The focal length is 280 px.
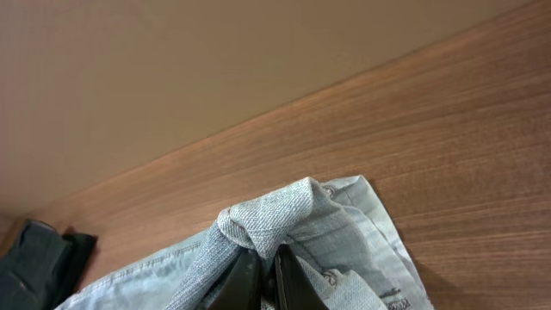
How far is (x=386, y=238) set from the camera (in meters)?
0.25

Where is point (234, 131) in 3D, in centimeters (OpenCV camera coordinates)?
(-6.4, -3.8, 47.0)

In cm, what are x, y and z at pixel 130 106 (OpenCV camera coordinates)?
(-22.6, -7.6, 44.1)

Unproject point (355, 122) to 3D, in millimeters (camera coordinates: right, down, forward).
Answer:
(103, -39, 347)

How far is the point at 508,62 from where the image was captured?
0.933 ft

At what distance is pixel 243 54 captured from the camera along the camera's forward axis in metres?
0.36

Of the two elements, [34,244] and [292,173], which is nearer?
[292,173]

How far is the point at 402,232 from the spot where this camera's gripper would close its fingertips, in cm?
20.2

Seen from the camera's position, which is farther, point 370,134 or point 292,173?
point 292,173

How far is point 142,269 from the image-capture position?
0.40 meters

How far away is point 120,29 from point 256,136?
224 millimetres

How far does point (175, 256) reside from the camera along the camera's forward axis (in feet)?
1.27

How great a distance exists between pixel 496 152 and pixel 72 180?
2.511 feet

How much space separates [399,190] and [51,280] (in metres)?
0.55

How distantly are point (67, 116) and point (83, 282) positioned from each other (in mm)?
282

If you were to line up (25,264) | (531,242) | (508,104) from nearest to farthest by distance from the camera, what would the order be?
(531,242), (508,104), (25,264)

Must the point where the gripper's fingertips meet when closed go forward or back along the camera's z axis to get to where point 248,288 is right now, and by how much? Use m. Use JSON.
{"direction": "back", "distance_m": 0.031}

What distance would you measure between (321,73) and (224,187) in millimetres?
214

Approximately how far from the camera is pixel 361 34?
0.34 meters

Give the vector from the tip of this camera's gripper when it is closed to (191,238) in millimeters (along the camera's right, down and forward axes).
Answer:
(-114, 83, 295)

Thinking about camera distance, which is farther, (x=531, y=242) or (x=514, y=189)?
(x=514, y=189)

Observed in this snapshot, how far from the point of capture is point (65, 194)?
69.0 centimetres

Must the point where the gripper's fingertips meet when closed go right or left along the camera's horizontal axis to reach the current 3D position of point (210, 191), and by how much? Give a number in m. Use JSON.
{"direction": "left", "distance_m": 0.094}

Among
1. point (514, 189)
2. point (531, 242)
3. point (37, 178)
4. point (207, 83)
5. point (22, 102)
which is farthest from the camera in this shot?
point (37, 178)

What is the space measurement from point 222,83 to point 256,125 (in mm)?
85

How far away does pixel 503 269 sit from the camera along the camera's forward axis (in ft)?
0.68

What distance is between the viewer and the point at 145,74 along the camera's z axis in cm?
38.8
